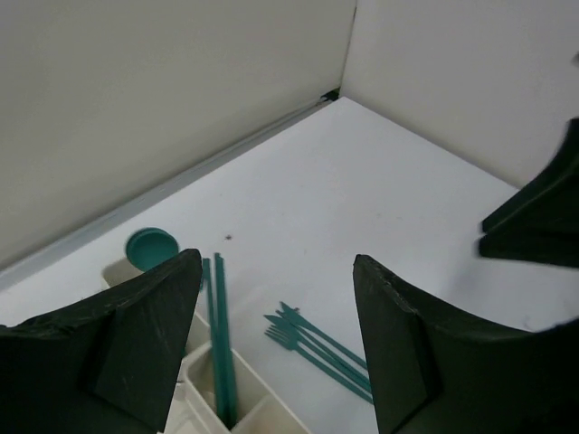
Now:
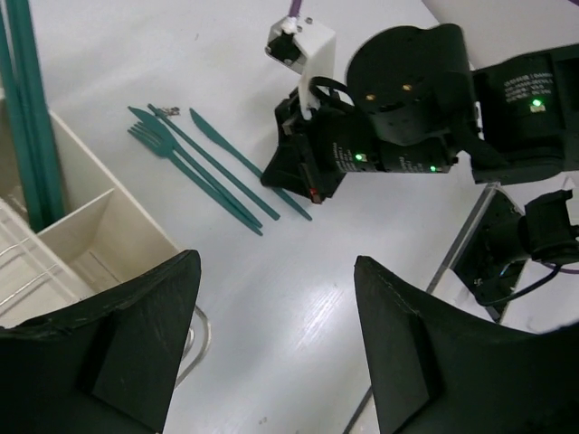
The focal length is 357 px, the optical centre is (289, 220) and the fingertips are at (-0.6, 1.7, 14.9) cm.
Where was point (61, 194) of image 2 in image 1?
[235, 400]
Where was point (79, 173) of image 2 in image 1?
[246, 387]
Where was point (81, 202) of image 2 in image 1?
[246, 404]
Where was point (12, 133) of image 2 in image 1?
[213, 366]
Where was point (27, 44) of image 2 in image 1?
[223, 307]
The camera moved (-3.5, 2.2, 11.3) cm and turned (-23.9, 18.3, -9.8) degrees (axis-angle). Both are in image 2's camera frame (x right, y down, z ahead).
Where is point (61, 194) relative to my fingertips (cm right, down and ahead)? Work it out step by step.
In image 1: (235, 400)
Lens distortion: small
With the camera's turn undone = (235, 400) rotated by (23.9, -18.3, 9.8) degrees = (102, 226)
Disparity in x = 102 - 61 = 41 px
Pixels from centre = 102 - 289 = -187 px
Depth = (focal length × move right - pixels from centre × move ahead) / disparity = (357 × (-3.5) - (-187) × 11.3) / 41 = (-1249.5 - (-2113.1)) / 41 = 863.6 / 41 = 21.1 cm
Right of the camera ≈ -13.7 cm
Down from the camera ≈ -1.5 cm
From the fingertips = (right, down, depth) - fingertips = (-13.7, -1.5, 21.1) - (-0.6, 1.7, 14.9) = (-13.1, -3.2, 6.2) cm
Would closing now pinch that exact spot? no
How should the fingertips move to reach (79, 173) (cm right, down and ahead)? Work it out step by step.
In image 1: (246, 387)
Lens distortion: too large to triangulate
Depth by eye ≈ 19.2 cm
Right of the camera ≈ -11.5 cm
Down from the camera ≈ -2.6 cm
From the fingertips = (right, down, depth) - fingertips = (-11.5, -2.6, 19.2) - (-0.6, 1.7, 14.9) = (-10.9, -4.3, 4.3) cm
Would closing now pinch that exact spot? no
